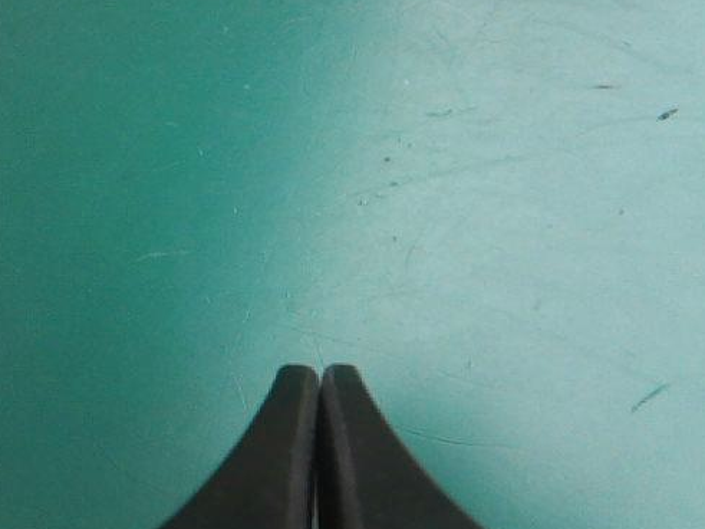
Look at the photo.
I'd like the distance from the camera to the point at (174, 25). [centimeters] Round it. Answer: The depth is 23 cm.
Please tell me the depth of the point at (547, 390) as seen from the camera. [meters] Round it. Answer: Depth: 0.19 m.
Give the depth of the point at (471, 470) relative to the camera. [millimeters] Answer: It's 192 mm away.
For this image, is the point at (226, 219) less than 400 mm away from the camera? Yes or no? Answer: yes
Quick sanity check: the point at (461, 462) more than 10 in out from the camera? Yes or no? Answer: no
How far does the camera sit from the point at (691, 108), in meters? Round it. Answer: About 0.21 m.
